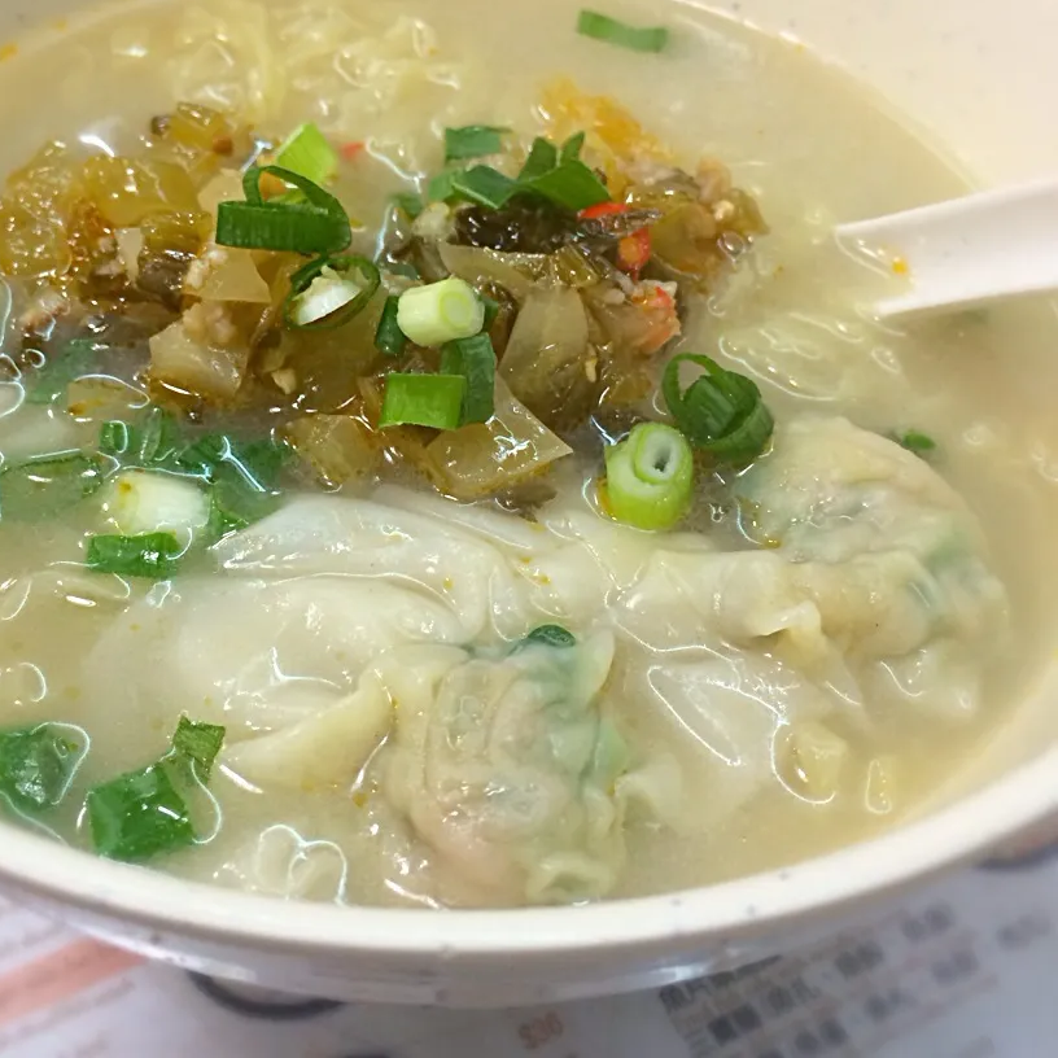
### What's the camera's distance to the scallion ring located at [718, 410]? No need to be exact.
23 centimetres

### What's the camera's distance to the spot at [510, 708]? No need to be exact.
20 centimetres

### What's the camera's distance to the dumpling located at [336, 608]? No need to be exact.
22 centimetres

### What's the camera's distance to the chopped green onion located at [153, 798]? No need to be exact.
20 centimetres

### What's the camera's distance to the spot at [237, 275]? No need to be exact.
23 centimetres

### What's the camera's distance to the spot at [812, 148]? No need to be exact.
29 centimetres

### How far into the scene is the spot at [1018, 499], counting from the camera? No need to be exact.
24 centimetres

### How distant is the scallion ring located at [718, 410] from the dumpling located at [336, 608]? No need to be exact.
5 centimetres

